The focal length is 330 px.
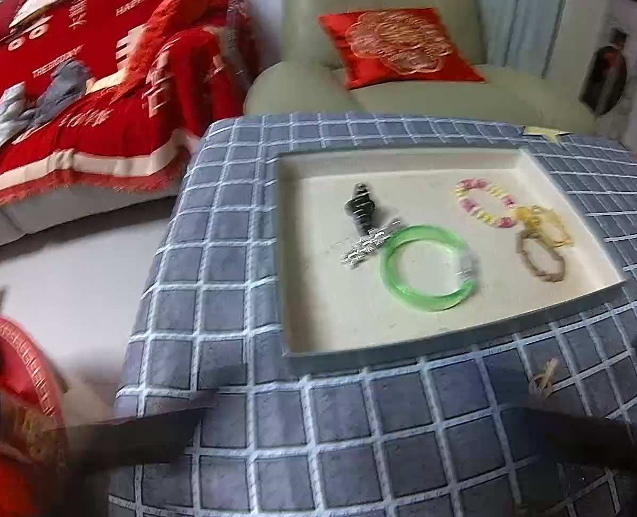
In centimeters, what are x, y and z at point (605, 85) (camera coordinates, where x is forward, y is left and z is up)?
(100.5, -142.1, 89.7)

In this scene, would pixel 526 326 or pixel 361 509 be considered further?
pixel 526 326

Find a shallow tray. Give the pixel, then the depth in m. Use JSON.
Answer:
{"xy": [295, 355], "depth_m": 0.182}

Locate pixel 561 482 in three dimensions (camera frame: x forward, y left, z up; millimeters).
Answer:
(134, -155, -154)

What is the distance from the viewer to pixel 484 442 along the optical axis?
0.544 ft

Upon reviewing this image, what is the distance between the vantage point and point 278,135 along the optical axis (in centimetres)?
40.9

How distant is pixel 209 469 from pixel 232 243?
7.33 inches

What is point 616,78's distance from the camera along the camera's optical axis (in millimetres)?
1053

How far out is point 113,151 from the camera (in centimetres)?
78.5

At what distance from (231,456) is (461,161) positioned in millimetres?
362

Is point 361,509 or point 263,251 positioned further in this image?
point 263,251

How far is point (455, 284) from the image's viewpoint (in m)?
0.24

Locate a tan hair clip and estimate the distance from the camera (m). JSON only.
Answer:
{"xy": [542, 375], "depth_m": 0.187}

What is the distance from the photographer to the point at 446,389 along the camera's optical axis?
0.636ft

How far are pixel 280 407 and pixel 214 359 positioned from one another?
0.06 metres

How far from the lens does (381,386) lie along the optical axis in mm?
200

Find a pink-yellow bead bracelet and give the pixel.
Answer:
[485, 202]

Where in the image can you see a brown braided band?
[542, 261]

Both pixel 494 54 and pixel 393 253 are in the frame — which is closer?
pixel 393 253

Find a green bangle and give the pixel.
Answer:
(425, 267)

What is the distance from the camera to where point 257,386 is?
206 mm

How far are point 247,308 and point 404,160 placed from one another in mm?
223
